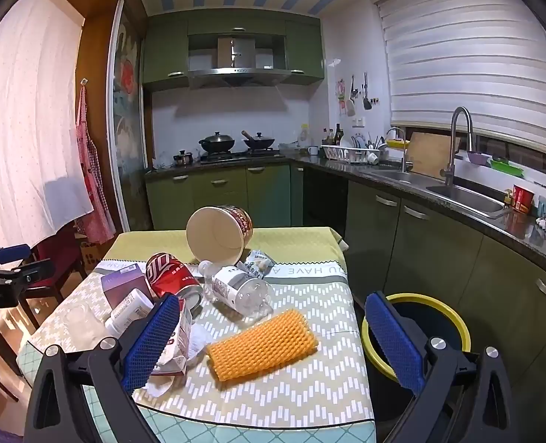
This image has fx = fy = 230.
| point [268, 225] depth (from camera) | 7.2 feet |
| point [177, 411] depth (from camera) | 0.6 feet |
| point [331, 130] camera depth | 7.0 feet |
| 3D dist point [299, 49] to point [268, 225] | 6.1 feet |
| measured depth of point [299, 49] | 6.2 feet |
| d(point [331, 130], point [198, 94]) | 4.7 feet |
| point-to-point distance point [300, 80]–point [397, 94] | 3.7 feet |
